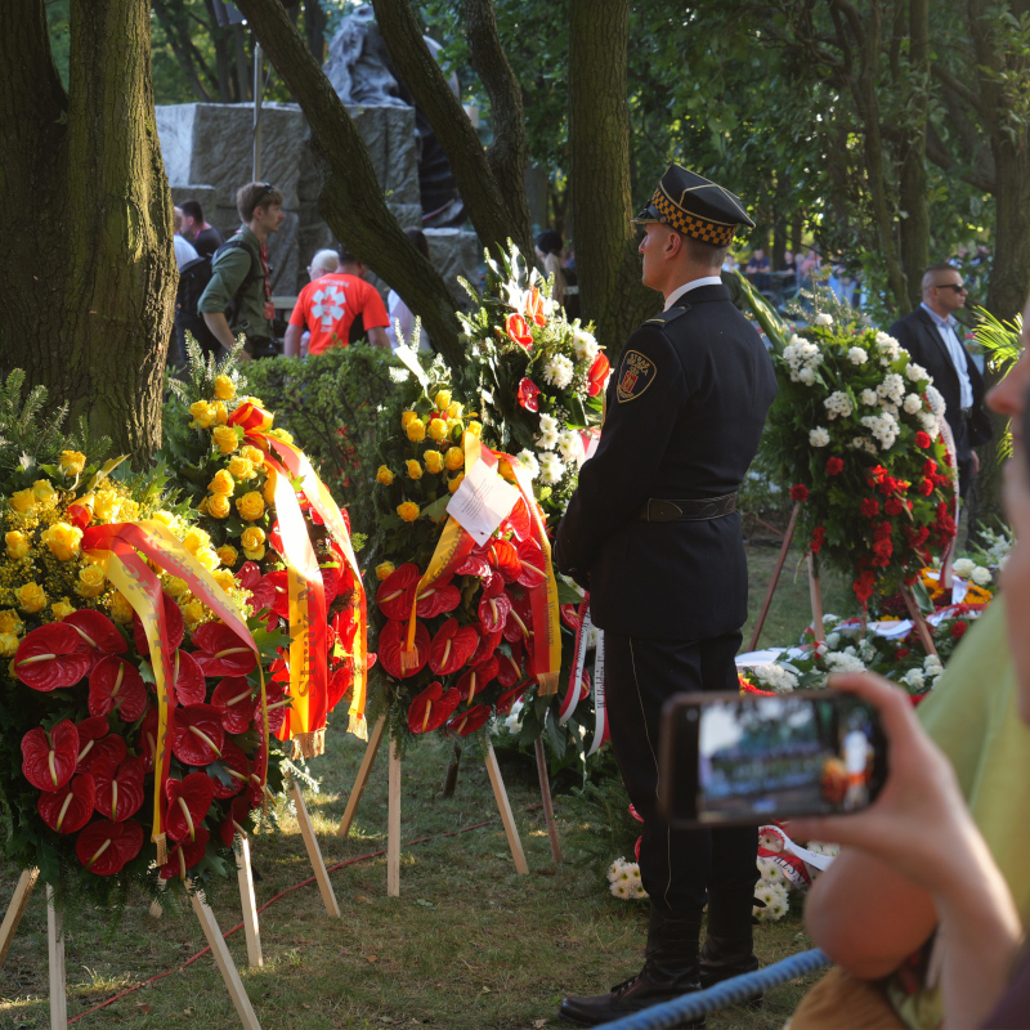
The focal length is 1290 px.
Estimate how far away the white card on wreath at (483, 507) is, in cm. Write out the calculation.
Edge pixels: (501, 475), (460, 525)
Physical span ≈ 21.3 cm
Span in pixels = √((501 - 460)² + (525 - 475)²) = 65 px
Depth = focal length × physical span / span in pixels = 1290 × 21.3 / 65 = 422.7 cm
